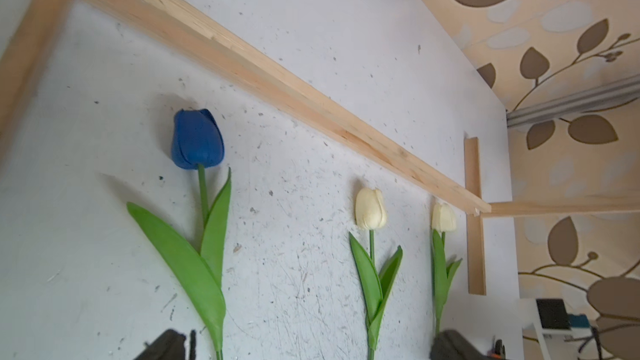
Would a person carrying the tulip stem at (203, 185) over to the cream tulip at (371, 213) have to move it toward the right or the left side of the photo?
right
The cream tulip at (371, 213) stays put; if you carried the blue tulip at (197, 146) there, would you move it right or left across the image?
right
Image-space vertical direction needed to move the tulip stem at (203, 185) onto the green stem at (371, 351): up or down?
down
How should the gripper move laterally to line up with the green stem at (371, 351): to the right or to the left?
right
On the screen, which way vertically is the green stem at (371, 351) from the blue tulip at (197, 146)? Up or down?
down
For reaching the blue tulip at (197, 146), does the cream tulip at (371, 213) go up or down in the picture?
up
